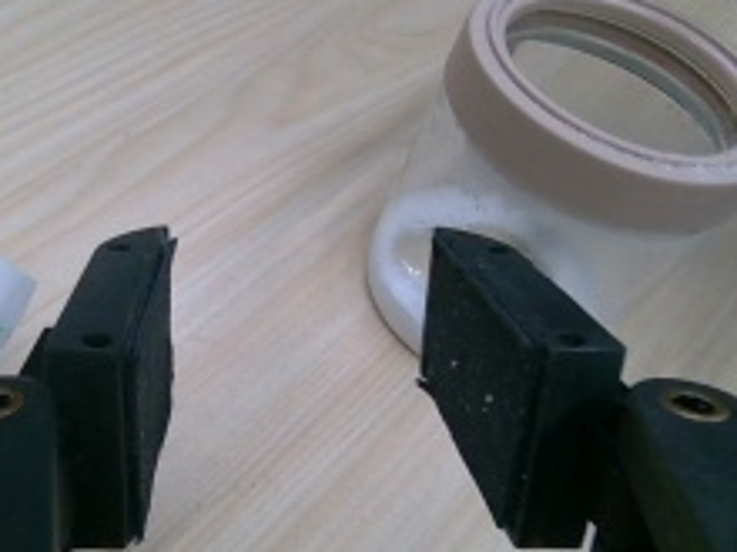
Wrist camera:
Tell me how far into the scene point (115, 346) sits, measured from the camera.
Looking through the camera, point (115, 346) is about 7.2 cm away.
Measured from the camera, is point (122, 276) farther than the jar at (614, 138)?
no
Next, the distance between point (122, 276) and the jar at (614, 138).
A string stretched from point (122, 276) to the jar at (614, 138) would measure 11.9 cm.
If I'm looking through this camera, how far away is point (303, 500)?
The depth of point (303, 500) is 19.2 cm.
distance camera point (229, 329)
Measured from the camera, point (229, 329) is 21.9 cm away.
How far is point (537, 132) from me, looking through this camera?
The photo places point (537, 132) at a depth of 16.6 cm.
At what distance from the camera does point (259, 78) appear?
Measured from the camera, point (259, 78) is 29.9 cm away.
